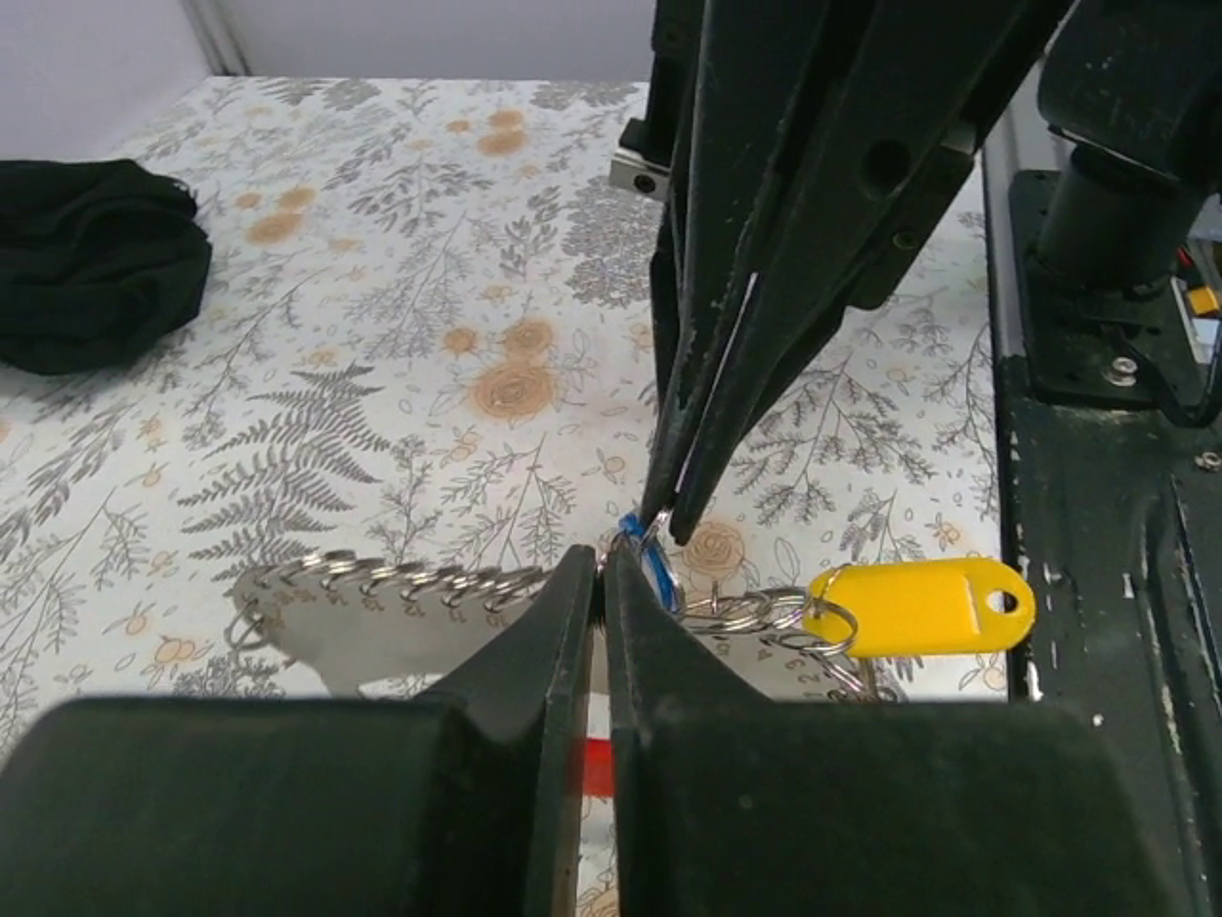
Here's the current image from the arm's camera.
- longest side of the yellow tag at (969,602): 37 millimeters
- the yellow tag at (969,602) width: 20 millimeters
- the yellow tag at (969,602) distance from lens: 157 millimeters
